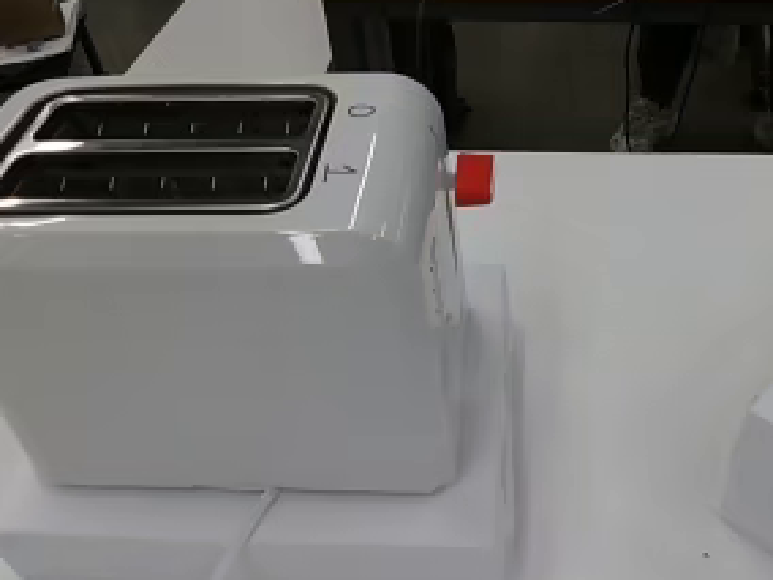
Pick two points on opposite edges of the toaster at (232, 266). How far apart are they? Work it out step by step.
True size ≈ 21.2 cm
Edges: (232, 85), (232, 486)
Apparent size = 486 - 85 = 401 px
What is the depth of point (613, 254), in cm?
66.2
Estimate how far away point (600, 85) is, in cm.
237.8
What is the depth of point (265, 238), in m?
0.344
